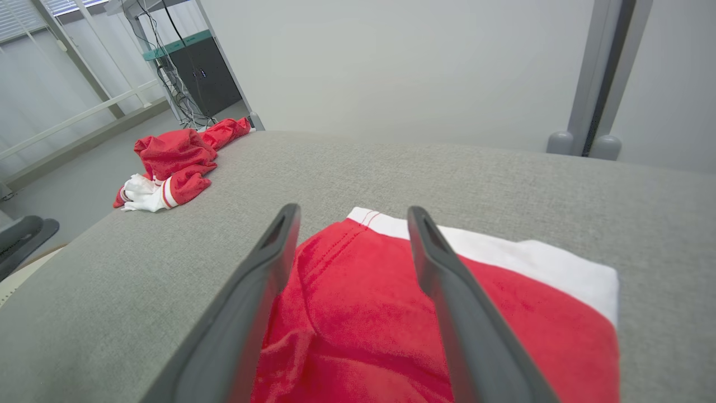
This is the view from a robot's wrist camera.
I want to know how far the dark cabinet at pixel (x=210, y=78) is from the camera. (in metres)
~1.845 metres.
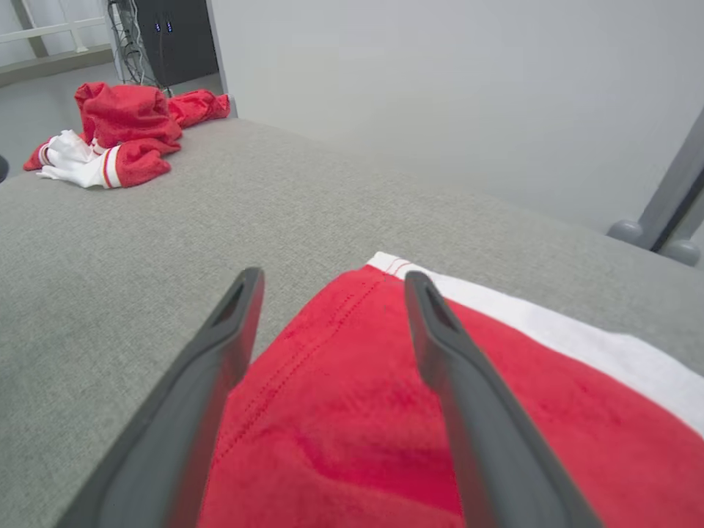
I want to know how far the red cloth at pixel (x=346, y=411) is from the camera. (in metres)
~0.123 metres.
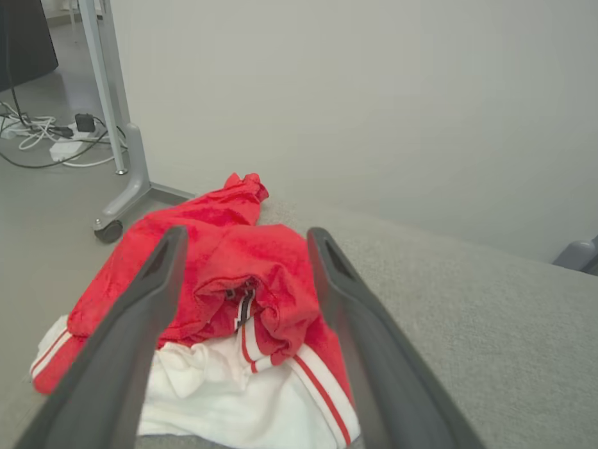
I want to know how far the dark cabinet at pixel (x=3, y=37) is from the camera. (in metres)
~1.207 metres.
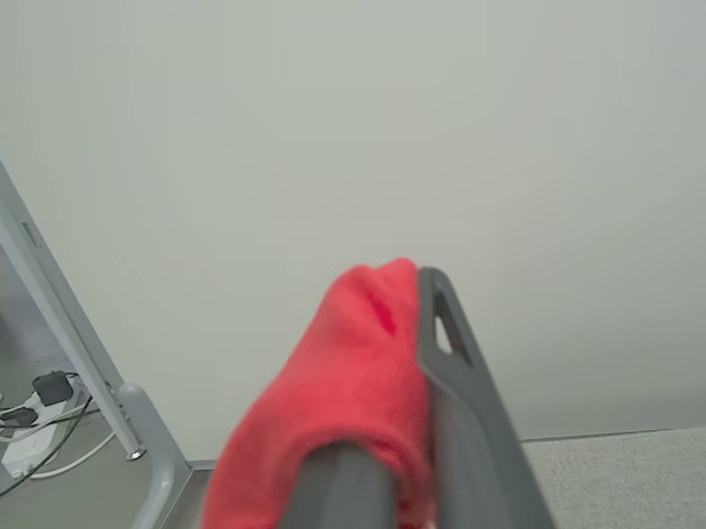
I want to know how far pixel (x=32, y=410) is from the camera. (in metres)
~1.376 metres.
